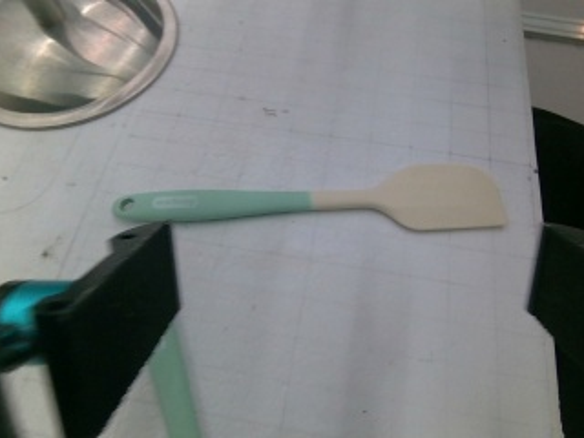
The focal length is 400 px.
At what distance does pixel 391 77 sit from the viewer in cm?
25.5

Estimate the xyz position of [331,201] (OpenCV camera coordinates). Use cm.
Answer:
(2.2, -1.0, 21.8)

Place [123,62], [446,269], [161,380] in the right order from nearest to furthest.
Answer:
[161,380] < [446,269] < [123,62]

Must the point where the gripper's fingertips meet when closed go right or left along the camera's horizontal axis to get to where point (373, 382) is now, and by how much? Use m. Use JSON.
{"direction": "right", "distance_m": 0.021}

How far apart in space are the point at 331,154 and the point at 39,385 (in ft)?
0.61

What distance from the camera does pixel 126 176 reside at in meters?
0.23

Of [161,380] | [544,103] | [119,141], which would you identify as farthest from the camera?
[544,103]

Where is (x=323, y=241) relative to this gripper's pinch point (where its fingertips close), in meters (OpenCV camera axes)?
(0.001, 0.005, 0.097)

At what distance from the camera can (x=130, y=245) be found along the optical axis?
0.08 metres

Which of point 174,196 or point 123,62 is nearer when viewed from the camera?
point 174,196

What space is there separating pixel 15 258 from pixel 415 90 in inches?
9.78

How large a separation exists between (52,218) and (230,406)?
0.460ft

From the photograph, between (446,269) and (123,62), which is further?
(123,62)

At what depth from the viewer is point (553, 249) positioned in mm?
87

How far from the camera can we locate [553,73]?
102.7 centimetres

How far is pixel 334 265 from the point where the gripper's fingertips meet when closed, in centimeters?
9.3

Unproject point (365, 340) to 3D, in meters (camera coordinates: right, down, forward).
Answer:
(0.036, 0.058, 0.187)

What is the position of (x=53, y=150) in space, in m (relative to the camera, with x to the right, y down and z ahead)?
(-0.140, -0.041, 0.241)

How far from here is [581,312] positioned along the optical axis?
7.9 cm

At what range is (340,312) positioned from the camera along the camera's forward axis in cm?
19.4

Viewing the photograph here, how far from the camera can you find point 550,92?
1.00 m

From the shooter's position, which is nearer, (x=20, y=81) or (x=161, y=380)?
(x=161, y=380)

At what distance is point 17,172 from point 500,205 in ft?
0.90

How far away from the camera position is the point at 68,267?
21.0 centimetres

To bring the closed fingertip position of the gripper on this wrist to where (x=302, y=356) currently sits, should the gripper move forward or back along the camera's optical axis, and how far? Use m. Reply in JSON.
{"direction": "forward", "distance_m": 0.073}

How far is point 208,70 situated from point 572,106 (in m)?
1.08

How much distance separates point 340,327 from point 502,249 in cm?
9.6
